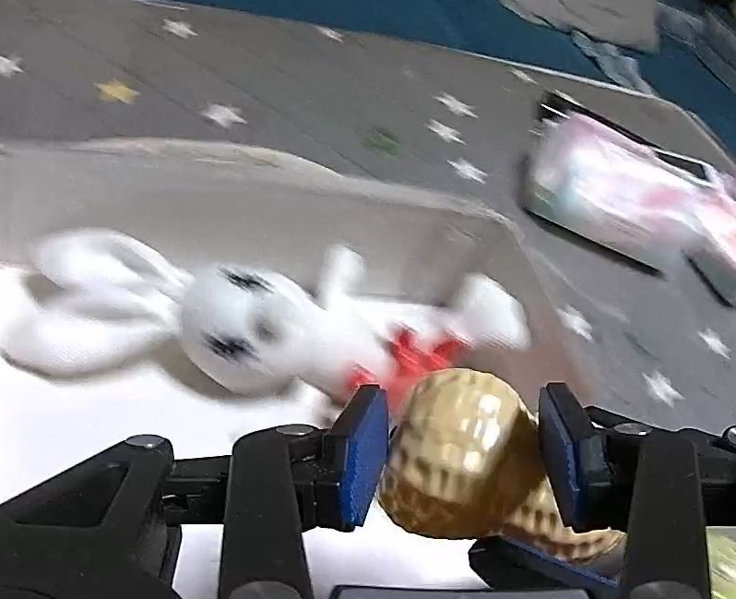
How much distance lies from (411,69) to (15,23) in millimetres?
337

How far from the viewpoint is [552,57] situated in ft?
5.370

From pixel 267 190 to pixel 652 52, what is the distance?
6.634ft

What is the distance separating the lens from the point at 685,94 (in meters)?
1.809

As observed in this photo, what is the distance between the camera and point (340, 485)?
10.4 centimetres

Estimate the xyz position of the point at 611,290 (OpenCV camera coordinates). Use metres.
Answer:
(0.168, -0.005, 0.454)

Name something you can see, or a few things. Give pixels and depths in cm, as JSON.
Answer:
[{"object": "tissue packs", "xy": [655, 197], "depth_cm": 46.0}, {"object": "grey star-patterned counter", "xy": [112, 67], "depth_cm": 43.2}, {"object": "peanut toy", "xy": [461, 465], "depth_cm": 15.3}, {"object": "white rabbit plush", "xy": [240, 307], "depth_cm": 27.1}]

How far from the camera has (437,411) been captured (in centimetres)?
16.0

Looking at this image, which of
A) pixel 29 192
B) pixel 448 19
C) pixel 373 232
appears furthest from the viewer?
pixel 448 19

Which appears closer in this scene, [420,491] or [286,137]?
[420,491]

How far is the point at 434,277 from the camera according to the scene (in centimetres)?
36.5

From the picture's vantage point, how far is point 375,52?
0.576m

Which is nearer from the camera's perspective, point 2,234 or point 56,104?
point 2,234

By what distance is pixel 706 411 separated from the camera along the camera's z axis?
15.74 inches

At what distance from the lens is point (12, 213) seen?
10.84 inches

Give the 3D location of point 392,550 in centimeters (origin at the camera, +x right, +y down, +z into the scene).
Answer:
(0.8, 10.4, 27.1)

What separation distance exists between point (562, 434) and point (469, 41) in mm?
1535
